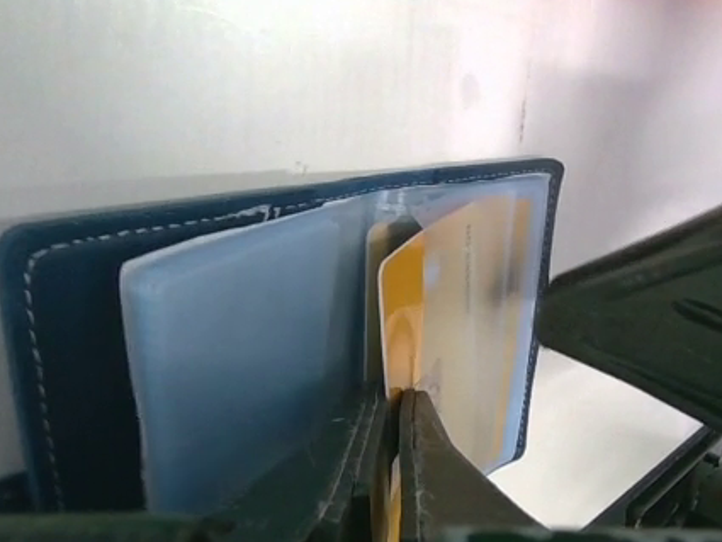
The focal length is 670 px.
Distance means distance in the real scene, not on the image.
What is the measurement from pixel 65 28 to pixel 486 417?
0.147 m

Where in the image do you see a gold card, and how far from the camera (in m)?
(468, 310), 0.176 m

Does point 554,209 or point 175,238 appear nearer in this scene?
point 175,238

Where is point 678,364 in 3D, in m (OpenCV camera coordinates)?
(0.080, 0.023, 0.159)

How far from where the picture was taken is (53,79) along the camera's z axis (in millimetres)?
103

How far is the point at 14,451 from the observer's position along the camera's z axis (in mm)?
110

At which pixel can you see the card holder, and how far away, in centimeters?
[51, 342], 10.4 centimeters

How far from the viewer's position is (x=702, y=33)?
258mm

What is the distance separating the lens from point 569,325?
168 millimetres

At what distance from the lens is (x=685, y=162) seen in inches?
11.01

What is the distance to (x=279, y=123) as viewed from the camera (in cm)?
13.2

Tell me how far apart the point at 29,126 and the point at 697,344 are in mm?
146

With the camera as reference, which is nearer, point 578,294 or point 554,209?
point 578,294

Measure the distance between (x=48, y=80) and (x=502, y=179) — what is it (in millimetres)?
116

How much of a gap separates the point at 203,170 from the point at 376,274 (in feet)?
0.141

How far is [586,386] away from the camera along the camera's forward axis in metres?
0.269

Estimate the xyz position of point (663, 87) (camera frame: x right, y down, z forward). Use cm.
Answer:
(11.4, -6.9, 24.6)

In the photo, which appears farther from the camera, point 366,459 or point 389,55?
point 389,55

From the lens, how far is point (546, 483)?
0.866ft
